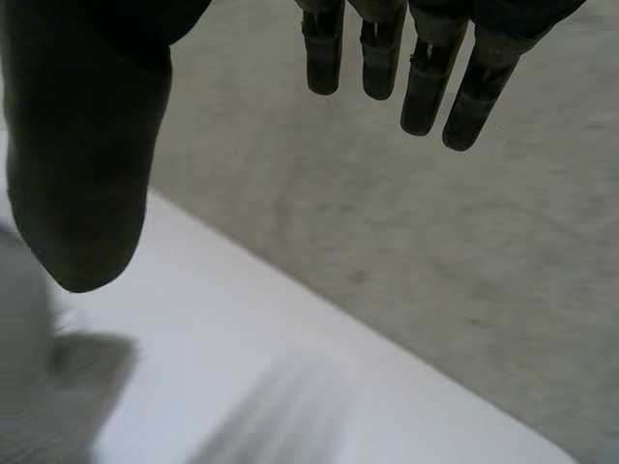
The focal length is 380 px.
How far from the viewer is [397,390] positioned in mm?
549

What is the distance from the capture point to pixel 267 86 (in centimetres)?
69.1

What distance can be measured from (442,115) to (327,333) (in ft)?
1.275

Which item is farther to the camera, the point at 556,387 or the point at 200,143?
the point at 200,143

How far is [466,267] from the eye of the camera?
0.613 metres

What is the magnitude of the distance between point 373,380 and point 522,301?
26.6 centimetres

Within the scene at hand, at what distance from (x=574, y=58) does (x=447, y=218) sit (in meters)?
0.282

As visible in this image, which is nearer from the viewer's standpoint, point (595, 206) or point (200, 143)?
point (595, 206)

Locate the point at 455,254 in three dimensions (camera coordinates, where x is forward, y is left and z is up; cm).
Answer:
(61.6, -24.1, -4.2)

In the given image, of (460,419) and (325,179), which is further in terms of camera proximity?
(325,179)

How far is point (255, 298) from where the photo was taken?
60.5 cm

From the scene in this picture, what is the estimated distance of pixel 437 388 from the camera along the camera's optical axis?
1.955ft

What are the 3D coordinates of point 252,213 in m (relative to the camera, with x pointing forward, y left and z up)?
(0.731, 0.102, 0.030)

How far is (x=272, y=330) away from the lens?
0.552 m

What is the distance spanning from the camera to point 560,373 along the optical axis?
583mm

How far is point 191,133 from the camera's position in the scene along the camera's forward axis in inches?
29.78

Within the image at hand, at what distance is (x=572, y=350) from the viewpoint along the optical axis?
0.575 m

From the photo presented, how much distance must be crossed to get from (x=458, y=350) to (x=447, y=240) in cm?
18.6

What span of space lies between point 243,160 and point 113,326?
0.392 metres

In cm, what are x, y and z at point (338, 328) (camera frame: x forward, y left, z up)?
(63.0, -5.4, -16.4)

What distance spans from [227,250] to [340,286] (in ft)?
0.711
